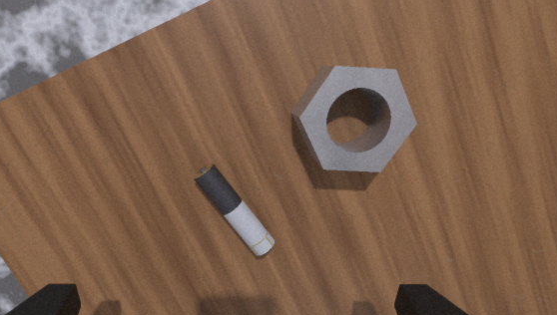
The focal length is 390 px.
Question: How far do you reckon the nut at (379, 129) is from the spot at (332, 311)?
Answer: 9.2cm

Question: I want to know how far the spot at (439, 286) is from the camera.
Answer: 19.5cm

Question: What's the camera depth reading for the nut at (379, 129)?
Answer: 16.0cm

Question: Camera-to-spot at (197, 39) range?
Answer: 15.5cm

Question: Give me the range from the camera to the spot at (332, 311).
Answer: 19.1cm

Question: What distance is there between the spot at (150, 136) and the battery at (234, 209)?
Answer: 4.7cm

